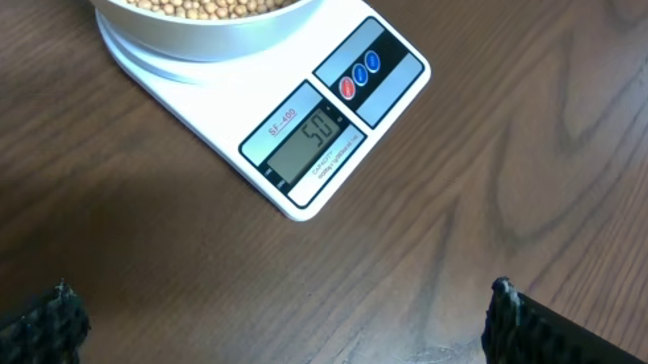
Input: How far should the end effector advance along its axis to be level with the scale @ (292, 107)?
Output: approximately 0.190 metres
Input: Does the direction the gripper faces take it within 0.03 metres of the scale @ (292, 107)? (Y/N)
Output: Y
